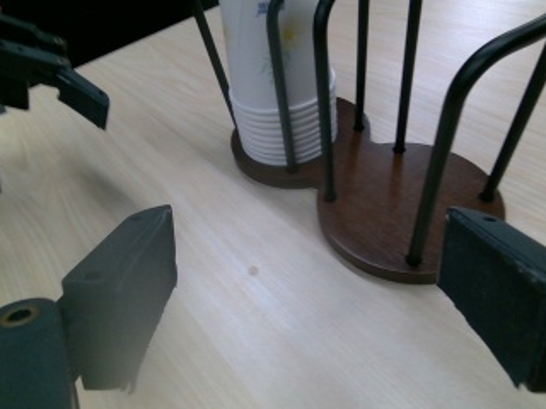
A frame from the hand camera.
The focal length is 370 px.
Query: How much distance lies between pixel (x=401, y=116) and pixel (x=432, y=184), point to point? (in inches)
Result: 3.9 in
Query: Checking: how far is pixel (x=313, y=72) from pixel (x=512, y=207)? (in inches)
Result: 5.6 in
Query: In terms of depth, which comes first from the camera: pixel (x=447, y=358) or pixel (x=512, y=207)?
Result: pixel (x=447, y=358)
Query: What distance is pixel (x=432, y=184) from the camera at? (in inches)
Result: 5.8 in
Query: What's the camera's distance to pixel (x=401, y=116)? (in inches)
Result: 9.1 in
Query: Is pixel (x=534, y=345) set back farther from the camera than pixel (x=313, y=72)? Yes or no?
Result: no
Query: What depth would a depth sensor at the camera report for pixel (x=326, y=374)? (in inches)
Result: 6.7 in
